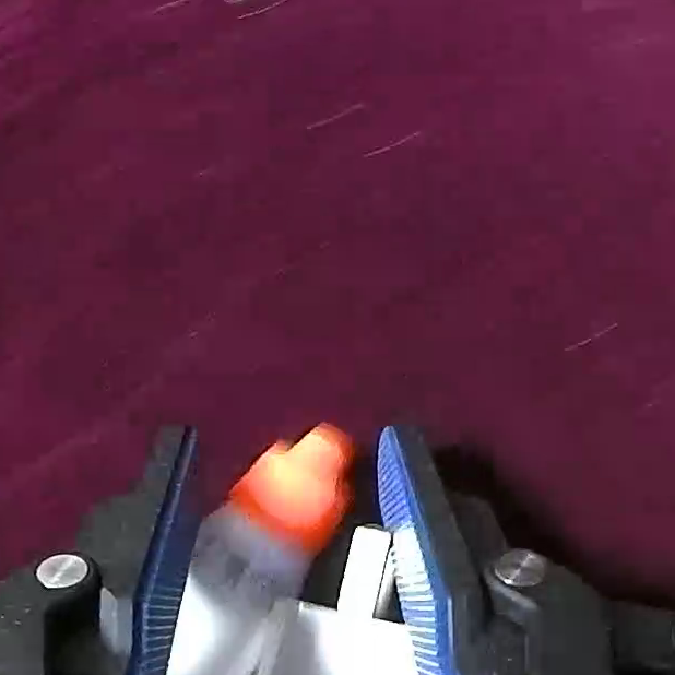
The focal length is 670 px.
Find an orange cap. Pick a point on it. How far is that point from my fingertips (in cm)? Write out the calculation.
Where the fingertips would meet: pixel (292, 455), depth ≈ 12.9 cm
Orange cap: pixel (293, 490), depth ≈ 11.3 cm
Forward = object depth - fingertip depth = 11.3 - 12.9 = -1.6 cm
Right of the fingertips ≈ 0.0 cm
Down from the fingertips ≈ 0.2 cm
Total distance = √(forward² + right² + down²) = √((-1.6)² + 0.0² + 0.2²) = 1.6 cm
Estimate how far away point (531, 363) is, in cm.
13.3
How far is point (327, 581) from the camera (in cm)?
11.1
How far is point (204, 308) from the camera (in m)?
0.169
